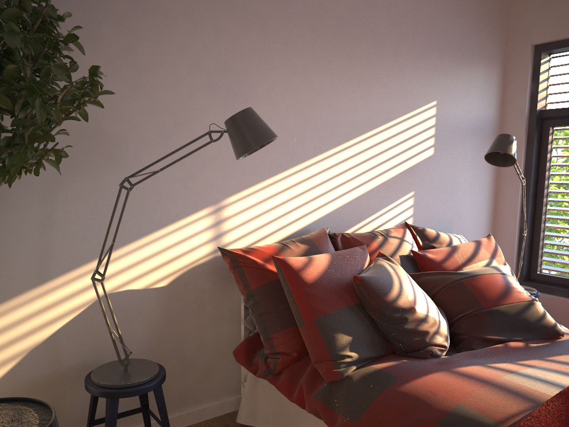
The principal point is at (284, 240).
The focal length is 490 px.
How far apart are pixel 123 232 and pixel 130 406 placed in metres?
0.87

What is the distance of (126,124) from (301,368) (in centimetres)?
139

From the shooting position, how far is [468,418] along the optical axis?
173 centimetres

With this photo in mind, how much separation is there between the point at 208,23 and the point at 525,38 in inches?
107

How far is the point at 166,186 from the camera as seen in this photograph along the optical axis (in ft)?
7.92

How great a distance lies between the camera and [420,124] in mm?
3464

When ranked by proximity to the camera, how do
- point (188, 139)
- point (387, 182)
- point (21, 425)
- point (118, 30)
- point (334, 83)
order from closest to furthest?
point (21, 425) → point (118, 30) → point (188, 139) → point (334, 83) → point (387, 182)

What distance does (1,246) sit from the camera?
6.66 feet

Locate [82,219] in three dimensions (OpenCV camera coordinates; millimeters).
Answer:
(-904, -95, 2203)

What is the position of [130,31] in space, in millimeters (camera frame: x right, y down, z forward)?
(-697, -945, 2225)

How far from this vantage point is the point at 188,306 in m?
2.56

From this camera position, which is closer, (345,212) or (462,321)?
(462,321)

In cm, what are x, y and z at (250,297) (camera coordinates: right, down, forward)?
(-17, 28, 244)

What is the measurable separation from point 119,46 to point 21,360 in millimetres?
1444

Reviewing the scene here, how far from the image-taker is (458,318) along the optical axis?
2.51 metres

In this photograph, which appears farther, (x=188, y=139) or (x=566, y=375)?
(x=188, y=139)

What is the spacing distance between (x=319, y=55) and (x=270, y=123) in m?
0.53

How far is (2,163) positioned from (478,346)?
84.8 inches

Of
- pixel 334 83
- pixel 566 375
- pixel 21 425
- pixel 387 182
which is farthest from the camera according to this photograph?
pixel 387 182

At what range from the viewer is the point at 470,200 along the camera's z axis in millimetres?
3924

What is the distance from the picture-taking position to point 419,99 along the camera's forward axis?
3421 millimetres

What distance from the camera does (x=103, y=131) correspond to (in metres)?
2.21

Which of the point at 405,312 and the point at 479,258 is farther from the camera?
the point at 479,258
